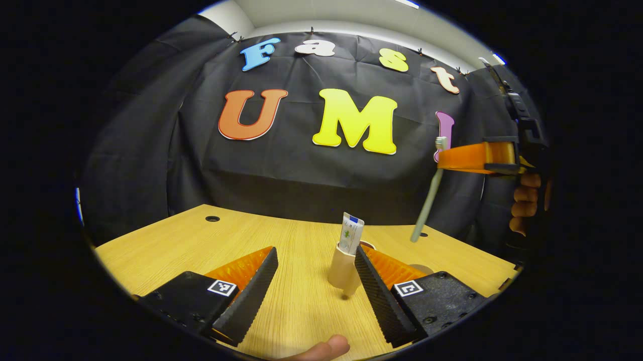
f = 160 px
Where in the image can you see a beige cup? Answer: (343, 268)
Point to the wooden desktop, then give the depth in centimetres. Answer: (201, 245), 26.5 centimetres
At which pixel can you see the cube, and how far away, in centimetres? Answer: The camera can't see the cube from here.
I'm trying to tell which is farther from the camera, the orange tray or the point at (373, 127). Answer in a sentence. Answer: I can't answer that: there isn't an orange tray in the photo.
